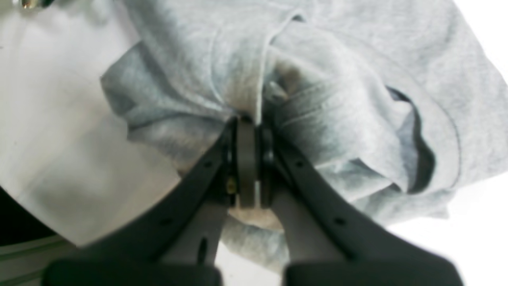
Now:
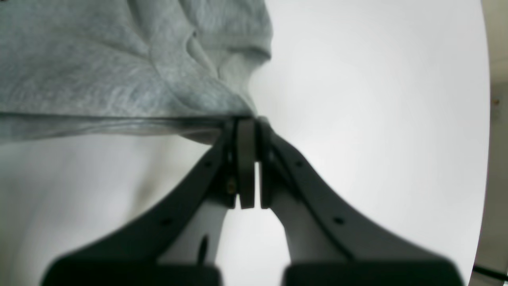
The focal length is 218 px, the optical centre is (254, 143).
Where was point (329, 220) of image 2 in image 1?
on the gripper
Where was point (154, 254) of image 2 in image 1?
on the gripper
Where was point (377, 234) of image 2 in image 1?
on the gripper
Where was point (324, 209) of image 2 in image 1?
on the gripper
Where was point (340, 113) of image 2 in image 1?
out of view
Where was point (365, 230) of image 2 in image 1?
on the gripper
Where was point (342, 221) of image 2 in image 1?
on the gripper
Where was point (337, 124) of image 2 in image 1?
out of view
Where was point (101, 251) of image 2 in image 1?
on the gripper
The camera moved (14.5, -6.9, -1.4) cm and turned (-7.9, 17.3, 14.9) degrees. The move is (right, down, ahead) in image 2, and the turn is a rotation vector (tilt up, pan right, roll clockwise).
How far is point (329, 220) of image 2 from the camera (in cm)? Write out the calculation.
Match in image 1: it moves with the camera, so can't triangulate
Depth by eye: about 5.8 cm
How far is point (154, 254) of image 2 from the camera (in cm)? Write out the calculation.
Match in image 1: it moves with the camera, so can't triangulate
Depth by eye: about 4.7 cm
